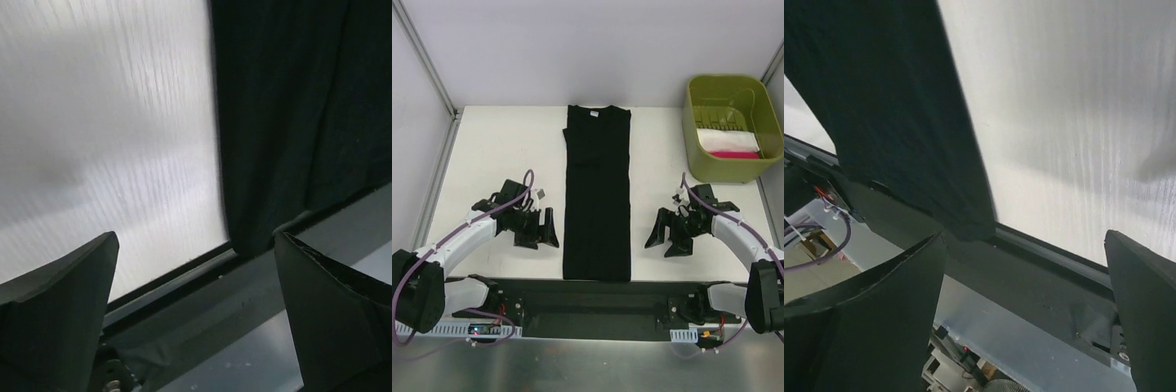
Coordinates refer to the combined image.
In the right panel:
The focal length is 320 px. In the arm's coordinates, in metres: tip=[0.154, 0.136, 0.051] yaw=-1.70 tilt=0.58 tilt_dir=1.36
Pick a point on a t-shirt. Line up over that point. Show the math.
T-shirt: pixel (888, 106)
Where the gripper would land: (1071, 180)
Gap right in the image ~ -0.141 m
Gap up in the image ~ 0.003 m
Image right, in the arm's axes = (cos(yaw), sin(yaw)) = (cos(-1.70), sin(-1.70)) = (-0.129, -0.992)
Image up, in the arm's axes = (-sin(yaw), cos(yaw)) = (0.992, -0.129)
Move = gap right * image right + gap up * image up = -0.141 * (-0.129, -0.992) + 0.003 * (0.992, -0.129) = (0.021, 0.139) m
New position = tip + move = (0.154, 0.136) + (0.021, 0.139) = (0.175, 0.275) m
Distance to move = sqrt(0.021**2 + 0.139**2) = 0.141 m
Lined up before the move (within 0.02 m)? 0.141 >= 0.02, so no
